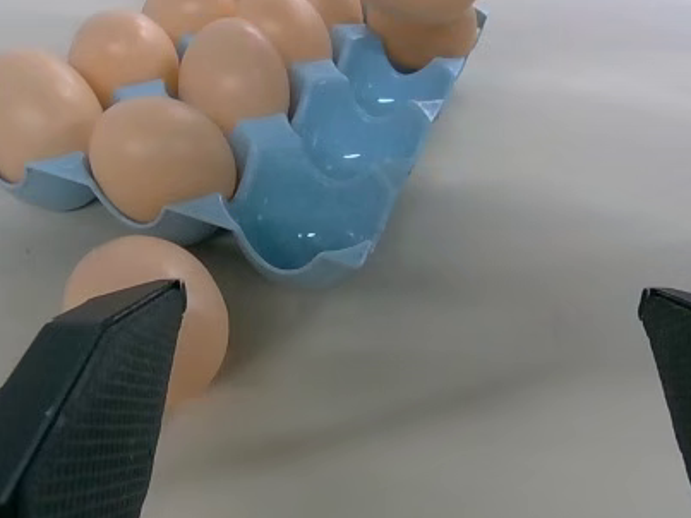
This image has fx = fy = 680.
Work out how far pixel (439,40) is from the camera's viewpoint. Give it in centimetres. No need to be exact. 26 centimetres.
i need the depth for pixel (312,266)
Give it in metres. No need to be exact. 0.19 metres.
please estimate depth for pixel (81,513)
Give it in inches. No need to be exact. 3 inches.
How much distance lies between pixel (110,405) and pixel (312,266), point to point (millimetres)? 113 millimetres.
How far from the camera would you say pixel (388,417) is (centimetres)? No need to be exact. 18 centimetres.
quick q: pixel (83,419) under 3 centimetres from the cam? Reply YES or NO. NO.
